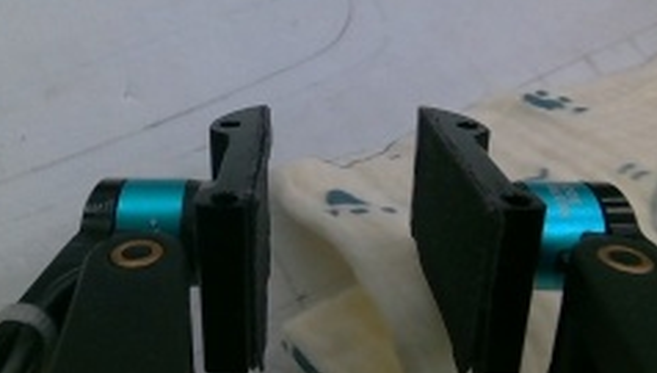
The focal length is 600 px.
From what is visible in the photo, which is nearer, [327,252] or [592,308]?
[592,308]

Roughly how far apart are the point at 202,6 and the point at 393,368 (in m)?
0.116

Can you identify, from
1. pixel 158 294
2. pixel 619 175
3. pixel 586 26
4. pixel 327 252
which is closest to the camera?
pixel 158 294

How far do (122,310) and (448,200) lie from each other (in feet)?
0.165

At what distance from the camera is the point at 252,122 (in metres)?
0.098

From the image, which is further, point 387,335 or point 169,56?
point 169,56

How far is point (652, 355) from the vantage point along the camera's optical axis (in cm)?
6.0

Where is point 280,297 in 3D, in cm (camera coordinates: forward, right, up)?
(12.8, -1.0, -2.3)

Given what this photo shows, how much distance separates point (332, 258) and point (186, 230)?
59 mm

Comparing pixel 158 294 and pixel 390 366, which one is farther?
pixel 390 366

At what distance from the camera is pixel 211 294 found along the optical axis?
78 millimetres

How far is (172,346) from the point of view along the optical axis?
0.057 metres

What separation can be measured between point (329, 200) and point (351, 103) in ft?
0.143

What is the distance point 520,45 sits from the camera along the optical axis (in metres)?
0.189

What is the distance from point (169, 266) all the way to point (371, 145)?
10.1 centimetres

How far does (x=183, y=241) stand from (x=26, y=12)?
116 millimetres

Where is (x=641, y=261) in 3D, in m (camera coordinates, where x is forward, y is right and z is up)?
(0.074, 0.037, -0.009)

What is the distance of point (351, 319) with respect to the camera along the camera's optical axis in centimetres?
11.5

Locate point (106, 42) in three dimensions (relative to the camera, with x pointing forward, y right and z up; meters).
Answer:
(0.159, -0.062, 0.040)

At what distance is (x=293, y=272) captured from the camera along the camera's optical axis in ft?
0.428

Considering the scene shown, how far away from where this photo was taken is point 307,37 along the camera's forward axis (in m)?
0.174

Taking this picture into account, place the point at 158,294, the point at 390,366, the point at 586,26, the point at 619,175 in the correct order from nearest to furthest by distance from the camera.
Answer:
the point at 158,294 → the point at 390,366 → the point at 619,175 → the point at 586,26

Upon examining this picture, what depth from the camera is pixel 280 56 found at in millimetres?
169
